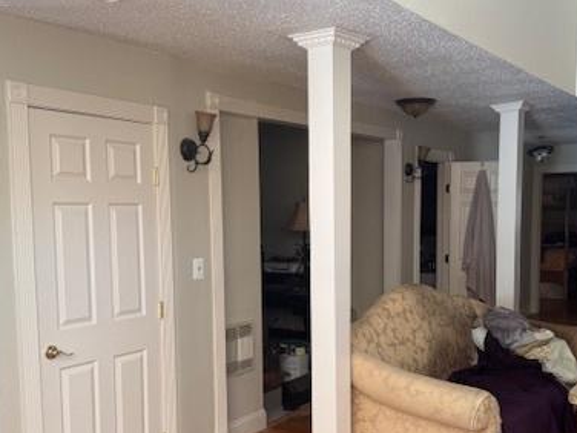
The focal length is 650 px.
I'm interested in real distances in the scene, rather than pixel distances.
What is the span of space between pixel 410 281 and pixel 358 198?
35.3 inches

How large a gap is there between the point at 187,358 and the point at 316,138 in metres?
1.48

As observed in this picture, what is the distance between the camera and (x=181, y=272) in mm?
3637

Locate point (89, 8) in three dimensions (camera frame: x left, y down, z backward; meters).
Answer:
(0.78, -0.82, -2.72)

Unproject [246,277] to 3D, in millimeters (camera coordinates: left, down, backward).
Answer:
(273, 400, -4277)

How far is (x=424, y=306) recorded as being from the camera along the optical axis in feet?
12.8

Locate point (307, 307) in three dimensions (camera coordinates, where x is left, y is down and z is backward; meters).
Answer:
(-0.17, 0.79, -5.56)

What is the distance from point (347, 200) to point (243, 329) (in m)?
1.54

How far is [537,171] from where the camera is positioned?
8.45 m

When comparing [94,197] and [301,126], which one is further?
[301,126]

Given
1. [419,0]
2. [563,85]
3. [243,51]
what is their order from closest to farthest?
1. [419,0]
2. [243,51]
3. [563,85]

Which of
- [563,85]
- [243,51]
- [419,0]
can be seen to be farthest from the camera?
[563,85]

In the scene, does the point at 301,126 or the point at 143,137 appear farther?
the point at 301,126

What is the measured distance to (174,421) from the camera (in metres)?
3.53

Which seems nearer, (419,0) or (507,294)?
(419,0)

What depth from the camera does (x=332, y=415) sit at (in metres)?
3.08

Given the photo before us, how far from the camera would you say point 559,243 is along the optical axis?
978 cm

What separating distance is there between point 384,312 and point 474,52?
1459mm

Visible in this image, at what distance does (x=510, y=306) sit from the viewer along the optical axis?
4945 millimetres

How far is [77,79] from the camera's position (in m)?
3.09

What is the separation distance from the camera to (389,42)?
316cm

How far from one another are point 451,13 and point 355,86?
1.40m

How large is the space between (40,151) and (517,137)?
3467mm
